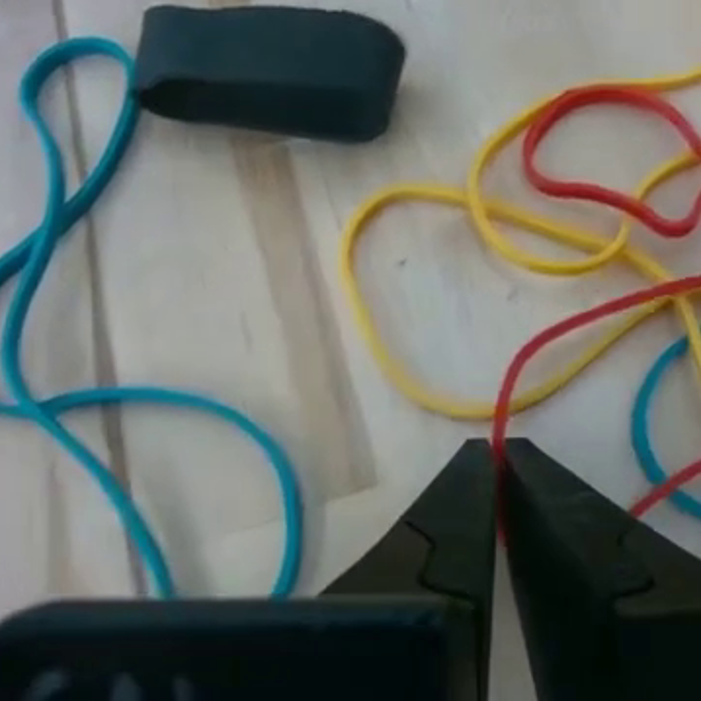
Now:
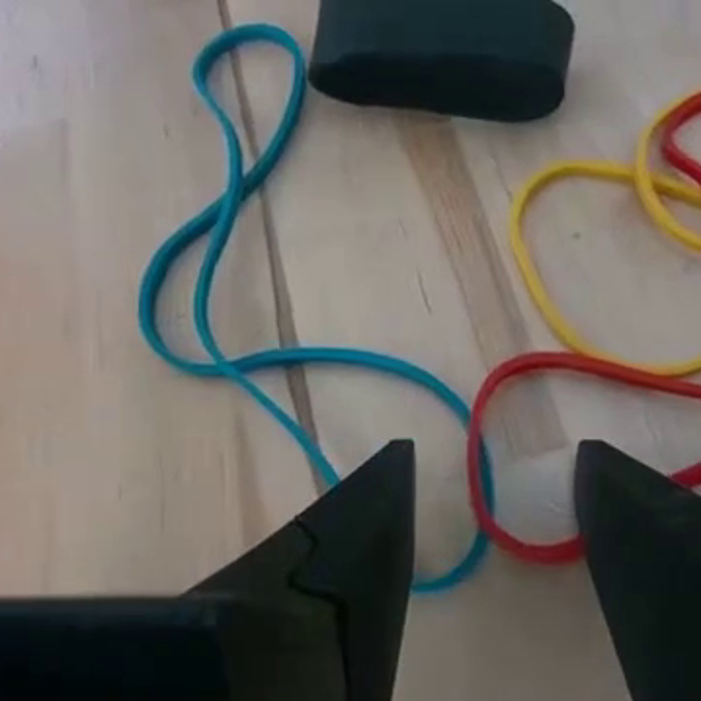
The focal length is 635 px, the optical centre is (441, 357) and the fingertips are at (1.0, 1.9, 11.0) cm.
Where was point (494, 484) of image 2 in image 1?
[304, 527]
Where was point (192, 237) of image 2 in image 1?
[7, 273]
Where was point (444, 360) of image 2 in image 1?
[260, 398]
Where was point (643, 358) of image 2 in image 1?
[466, 393]
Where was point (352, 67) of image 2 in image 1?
[172, 85]
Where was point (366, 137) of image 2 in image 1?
[198, 158]
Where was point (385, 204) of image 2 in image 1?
[213, 230]
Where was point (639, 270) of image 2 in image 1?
[463, 298]
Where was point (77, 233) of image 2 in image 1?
out of view
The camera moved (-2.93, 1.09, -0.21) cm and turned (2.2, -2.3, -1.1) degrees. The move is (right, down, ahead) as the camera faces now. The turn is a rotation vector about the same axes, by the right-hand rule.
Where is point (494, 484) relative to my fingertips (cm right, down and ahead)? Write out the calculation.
In image 1: (304, 527)
Lens distortion: small
With the camera's turn undone = (304, 527) rotated by (-2.2, 2.3, 1.1) degrees = (326, 550)
Shift in x = 326 - 494 = -168 px
Pixels from centre = 326 - 441 = -115 px
Depth = (focal length * move right - pixels from centre * move ahead) / shift = (635 * (-2.93) - (-115) * (-0.21)) / (-168) = (-1860.55 - 24.15) / (-168) = -1884.7 / (-168) = 11.2 cm
Right of the camera = (x - centre x) * depth / focal length = (494 - 441) * 11.2 / 635 = 0.9 cm
Down from the camera = (y - centre y) * depth / focal length = (484 - 357) * 11.2 / 635 = 2.2 cm
Offset = (right, down, depth) - fingertips = (0.9, 2.2, 11.2) - (1.0, 1.9, 11.0) = (-0.1, 0.3, 0.2) cm
Between the fingers? yes
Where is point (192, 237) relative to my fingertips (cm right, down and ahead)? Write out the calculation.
In image 1: (7, 273)
Lens distortion: small
With the camera's turn undone = (7, 273) rotated by (-2.2, 2.3, 1.1) degrees = (47, 292)
Shift in x = 47 - 192 = -145 px
Pixels from centre = 47 - 441 = -394 px
Depth = (focal length * move right - pixels from centre * move ahead) / shift = (635 * (-2.93) - (-394) * (-0.21)) / (-145) = (-1860.55 - 82.74) / (-145) = -1943.29 / (-145) = 13.4 cm
Right of the camera = (x - centre x) * depth / focal length = (192 - 441) * 13.4 / 635 = -5.3 cm
Down from the camera = (y - centre y) * depth / focal length = (237 - 357) * 13.4 / 635 = -2.5 cm
Offset = (right, down, depth) - fingertips = (-5.3, -2.5, 13.4) - (1.0, 1.9, 11.0) = (-6.3, -4.4, 2.4) cm
Between the fingers? no
